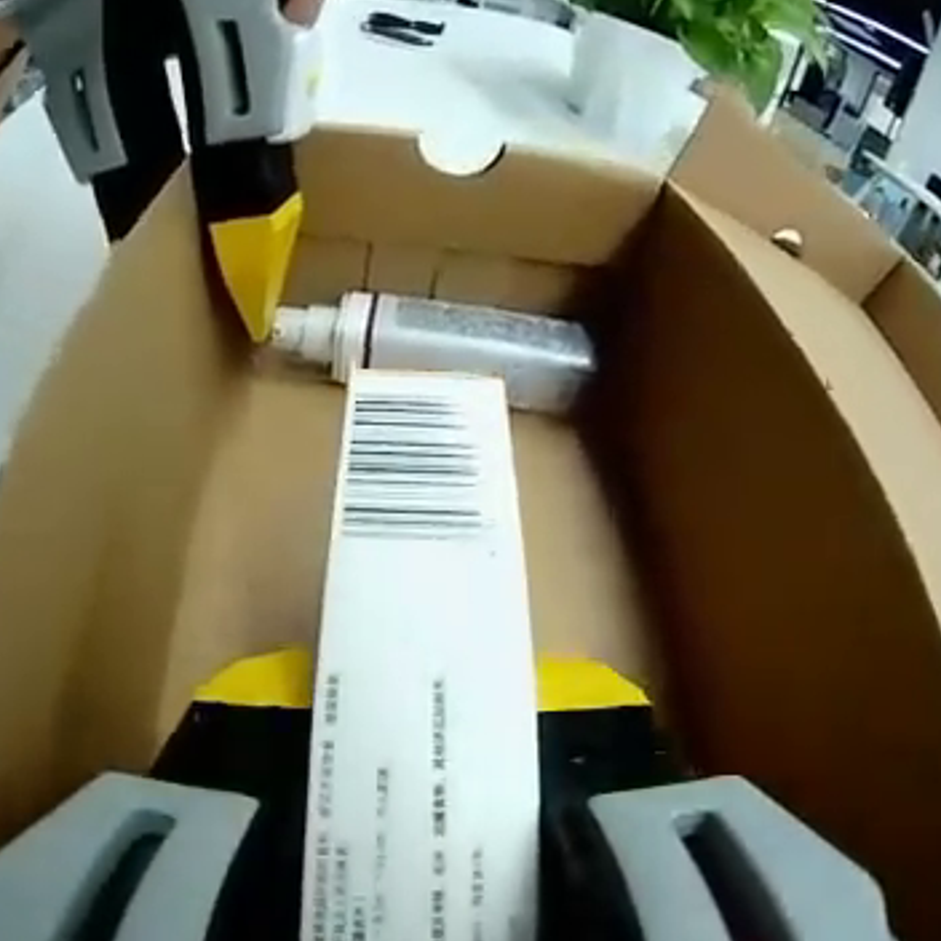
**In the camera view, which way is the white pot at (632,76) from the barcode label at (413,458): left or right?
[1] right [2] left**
1

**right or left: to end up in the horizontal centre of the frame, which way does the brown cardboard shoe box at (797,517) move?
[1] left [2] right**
1

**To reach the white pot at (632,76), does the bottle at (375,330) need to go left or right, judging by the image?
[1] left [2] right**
2

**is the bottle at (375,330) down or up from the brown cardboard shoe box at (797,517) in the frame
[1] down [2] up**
2

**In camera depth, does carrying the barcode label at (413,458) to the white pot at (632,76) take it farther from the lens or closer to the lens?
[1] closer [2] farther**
2

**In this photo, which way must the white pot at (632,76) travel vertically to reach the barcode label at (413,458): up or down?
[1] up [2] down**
2

